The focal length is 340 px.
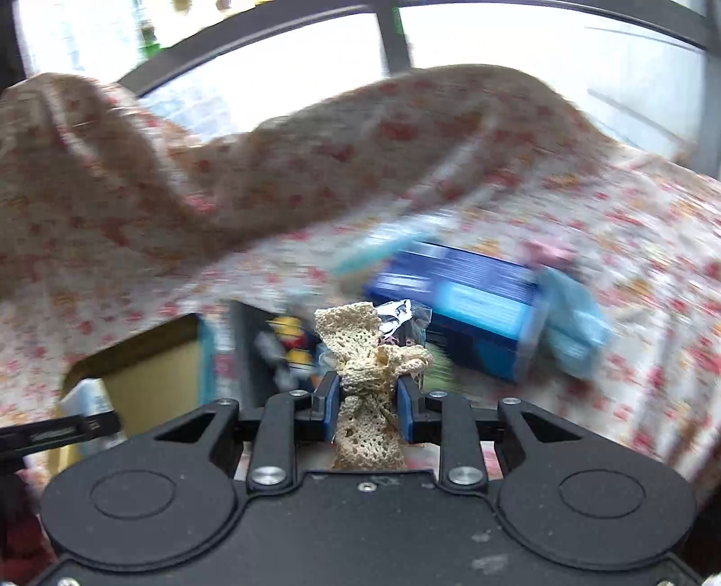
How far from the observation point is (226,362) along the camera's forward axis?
358 millimetres

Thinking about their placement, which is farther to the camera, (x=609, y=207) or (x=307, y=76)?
(x=307, y=76)

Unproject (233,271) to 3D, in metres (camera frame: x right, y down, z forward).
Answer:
(-0.214, -0.040, 0.496)

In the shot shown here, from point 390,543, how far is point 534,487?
0.03m

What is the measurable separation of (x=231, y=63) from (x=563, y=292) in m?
0.81

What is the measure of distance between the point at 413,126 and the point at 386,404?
469 millimetres

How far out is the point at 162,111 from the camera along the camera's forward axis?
631 mm

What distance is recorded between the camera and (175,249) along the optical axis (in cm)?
51.7

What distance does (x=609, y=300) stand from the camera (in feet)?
0.98

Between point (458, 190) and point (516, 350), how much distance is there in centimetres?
31.5

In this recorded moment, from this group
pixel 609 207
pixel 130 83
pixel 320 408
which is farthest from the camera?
pixel 130 83

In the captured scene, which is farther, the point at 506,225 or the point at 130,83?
the point at 130,83

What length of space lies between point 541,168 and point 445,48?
1.114ft

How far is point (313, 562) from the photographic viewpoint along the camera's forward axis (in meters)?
0.04

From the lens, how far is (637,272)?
31.3cm

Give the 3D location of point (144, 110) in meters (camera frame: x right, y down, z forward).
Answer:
(-0.412, -0.342, 0.440)

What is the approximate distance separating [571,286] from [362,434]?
21.9 cm

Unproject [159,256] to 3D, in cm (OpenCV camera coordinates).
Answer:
(-36.7, -7.2, 50.3)

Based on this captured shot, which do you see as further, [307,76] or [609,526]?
[307,76]

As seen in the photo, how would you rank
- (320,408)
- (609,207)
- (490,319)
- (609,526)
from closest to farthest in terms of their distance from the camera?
(609,526)
(320,408)
(490,319)
(609,207)

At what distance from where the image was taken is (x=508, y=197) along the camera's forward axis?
0.47m

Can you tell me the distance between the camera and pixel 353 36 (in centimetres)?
58.7

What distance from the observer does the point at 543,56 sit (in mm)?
648
